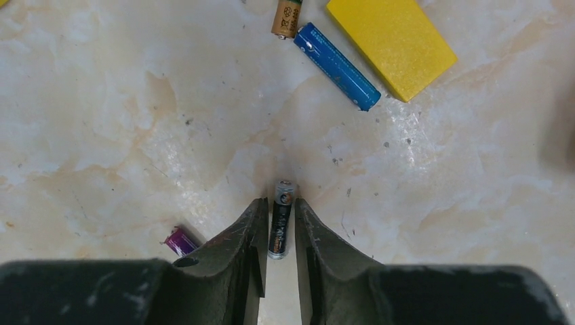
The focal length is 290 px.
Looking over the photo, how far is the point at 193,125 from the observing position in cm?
14.1

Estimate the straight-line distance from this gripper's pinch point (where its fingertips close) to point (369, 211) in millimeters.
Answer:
46

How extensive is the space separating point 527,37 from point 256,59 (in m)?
0.11

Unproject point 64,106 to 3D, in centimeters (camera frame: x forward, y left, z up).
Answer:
(14.3, 11.0, 2.8)

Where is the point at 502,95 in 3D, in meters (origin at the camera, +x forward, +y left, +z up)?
(0.126, -0.093, 0.030)

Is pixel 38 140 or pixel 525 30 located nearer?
pixel 525 30

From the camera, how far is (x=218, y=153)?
0.14m

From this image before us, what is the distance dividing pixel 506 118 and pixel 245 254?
0.418ft

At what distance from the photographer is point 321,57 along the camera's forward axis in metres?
0.12

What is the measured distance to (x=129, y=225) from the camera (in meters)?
0.16

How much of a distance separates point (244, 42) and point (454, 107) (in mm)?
97

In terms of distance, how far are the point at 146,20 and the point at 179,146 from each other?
0.189 ft

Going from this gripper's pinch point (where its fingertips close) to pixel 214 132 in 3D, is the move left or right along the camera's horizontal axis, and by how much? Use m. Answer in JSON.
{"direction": "left", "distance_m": 0.031}

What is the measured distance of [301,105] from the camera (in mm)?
134

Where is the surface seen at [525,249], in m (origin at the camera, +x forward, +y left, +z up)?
(0.150, -0.123, -0.044)

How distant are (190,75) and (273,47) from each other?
0.132ft

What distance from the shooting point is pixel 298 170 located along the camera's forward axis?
145mm

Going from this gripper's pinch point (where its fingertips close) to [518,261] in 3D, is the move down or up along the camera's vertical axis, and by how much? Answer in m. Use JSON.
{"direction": "down", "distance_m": 0.031}

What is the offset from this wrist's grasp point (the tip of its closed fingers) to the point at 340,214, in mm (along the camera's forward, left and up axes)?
(2, -31, -6)

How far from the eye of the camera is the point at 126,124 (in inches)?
5.64

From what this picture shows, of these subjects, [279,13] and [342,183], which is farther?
[342,183]

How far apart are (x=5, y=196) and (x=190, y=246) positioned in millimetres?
109

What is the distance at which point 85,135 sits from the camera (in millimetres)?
147

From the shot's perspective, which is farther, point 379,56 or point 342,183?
point 342,183

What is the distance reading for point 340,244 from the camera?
8.8cm
